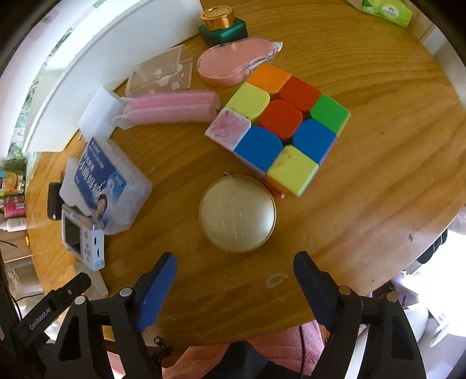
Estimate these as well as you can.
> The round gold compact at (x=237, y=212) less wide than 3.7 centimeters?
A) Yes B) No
B)
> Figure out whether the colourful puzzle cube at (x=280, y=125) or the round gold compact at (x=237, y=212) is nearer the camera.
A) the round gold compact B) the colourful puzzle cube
B)
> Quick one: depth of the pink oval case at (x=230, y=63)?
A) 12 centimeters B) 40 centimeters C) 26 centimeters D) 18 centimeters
A)
